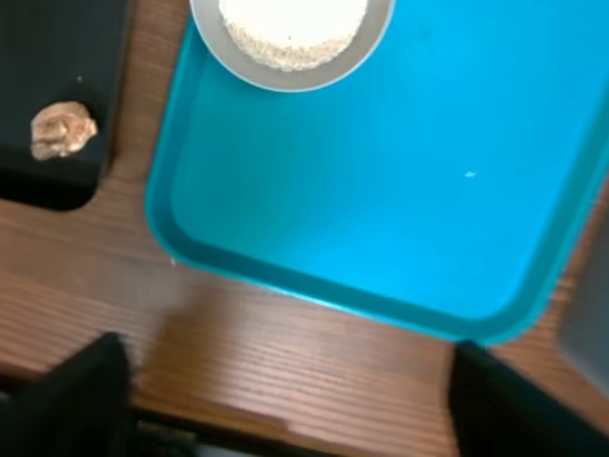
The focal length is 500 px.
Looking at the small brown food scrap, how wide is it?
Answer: Somewhere near 43 mm.
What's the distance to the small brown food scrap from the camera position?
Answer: Somewhere near 337 mm.
